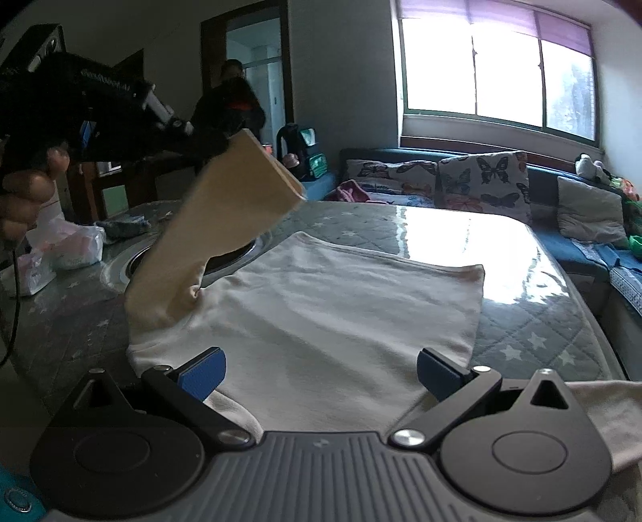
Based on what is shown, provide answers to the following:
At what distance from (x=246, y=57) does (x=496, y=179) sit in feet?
11.959

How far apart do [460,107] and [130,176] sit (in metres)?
2.842

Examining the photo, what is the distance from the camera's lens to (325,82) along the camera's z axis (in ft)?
5.888

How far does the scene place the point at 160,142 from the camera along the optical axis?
159mm

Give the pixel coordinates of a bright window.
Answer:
(498, 68)

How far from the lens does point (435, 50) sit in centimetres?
192.4

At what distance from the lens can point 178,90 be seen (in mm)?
2069

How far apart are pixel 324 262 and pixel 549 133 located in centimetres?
280.6

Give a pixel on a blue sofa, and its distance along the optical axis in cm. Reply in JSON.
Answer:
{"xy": [562, 241], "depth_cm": 126.8}

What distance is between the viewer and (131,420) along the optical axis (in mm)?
54

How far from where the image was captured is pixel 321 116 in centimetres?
191.8

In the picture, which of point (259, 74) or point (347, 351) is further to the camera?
point (259, 74)

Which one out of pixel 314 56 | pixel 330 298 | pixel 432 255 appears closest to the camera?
pixel 330 298

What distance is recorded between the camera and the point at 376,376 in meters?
0.212

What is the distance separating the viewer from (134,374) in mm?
226

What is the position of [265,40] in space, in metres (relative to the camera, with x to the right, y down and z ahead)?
(-0.708, -3.086, 2.923)

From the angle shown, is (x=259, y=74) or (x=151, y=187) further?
(x=259, y=74)

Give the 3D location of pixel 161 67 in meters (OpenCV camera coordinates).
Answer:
(-1.490, -1.985, 1.990)

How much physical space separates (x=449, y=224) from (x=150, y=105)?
1.723 feet
